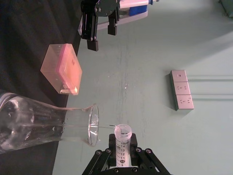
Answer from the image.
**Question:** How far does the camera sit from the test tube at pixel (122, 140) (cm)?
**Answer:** around 14.1 centimeters

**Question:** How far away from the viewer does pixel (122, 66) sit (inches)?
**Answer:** around 36.9 inches

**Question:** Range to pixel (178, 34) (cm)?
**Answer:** around 105.7 centimeters

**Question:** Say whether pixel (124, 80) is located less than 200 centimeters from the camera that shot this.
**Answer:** yes

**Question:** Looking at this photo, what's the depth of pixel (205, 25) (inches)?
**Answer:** around 43.0 inches

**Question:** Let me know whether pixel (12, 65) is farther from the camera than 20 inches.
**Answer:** no

